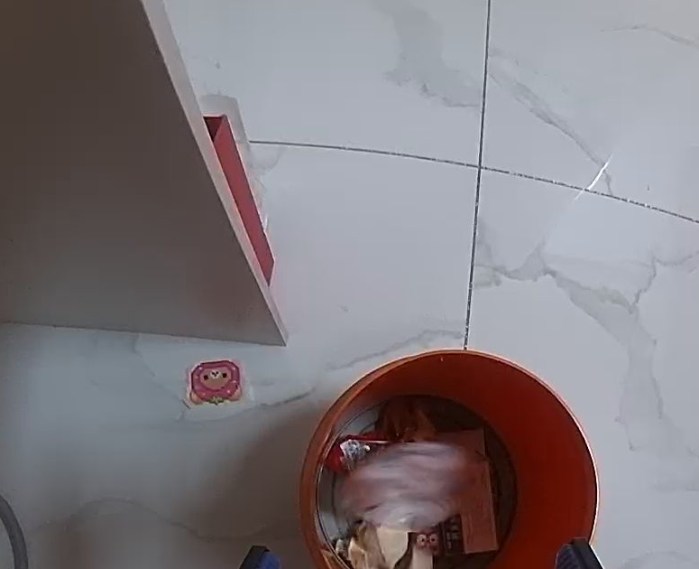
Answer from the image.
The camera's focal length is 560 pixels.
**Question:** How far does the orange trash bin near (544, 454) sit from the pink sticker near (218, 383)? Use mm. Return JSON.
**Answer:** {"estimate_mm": 393}

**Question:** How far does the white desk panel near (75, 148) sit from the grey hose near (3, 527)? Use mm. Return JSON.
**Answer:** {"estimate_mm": 580}

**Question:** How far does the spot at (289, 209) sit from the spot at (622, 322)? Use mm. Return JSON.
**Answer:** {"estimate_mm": 472}

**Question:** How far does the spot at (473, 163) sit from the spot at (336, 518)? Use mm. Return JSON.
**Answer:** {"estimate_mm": 512}

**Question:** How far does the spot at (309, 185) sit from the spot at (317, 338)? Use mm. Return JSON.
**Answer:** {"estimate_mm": 218}

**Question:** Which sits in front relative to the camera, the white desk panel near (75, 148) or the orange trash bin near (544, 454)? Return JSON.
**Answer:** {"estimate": "white desk panel"}

